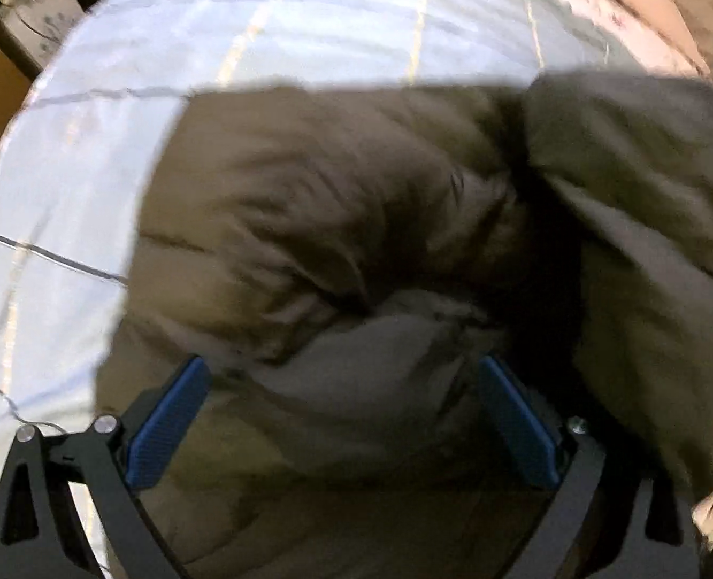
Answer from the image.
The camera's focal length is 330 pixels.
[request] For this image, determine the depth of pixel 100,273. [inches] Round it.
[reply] 7 in
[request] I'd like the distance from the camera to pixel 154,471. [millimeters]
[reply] 64 mm
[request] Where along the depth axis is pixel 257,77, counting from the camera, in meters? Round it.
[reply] 0.22 m
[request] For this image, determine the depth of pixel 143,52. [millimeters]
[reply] 204 mm
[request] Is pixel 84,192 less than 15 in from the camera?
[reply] yes
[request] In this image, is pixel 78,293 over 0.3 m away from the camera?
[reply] no
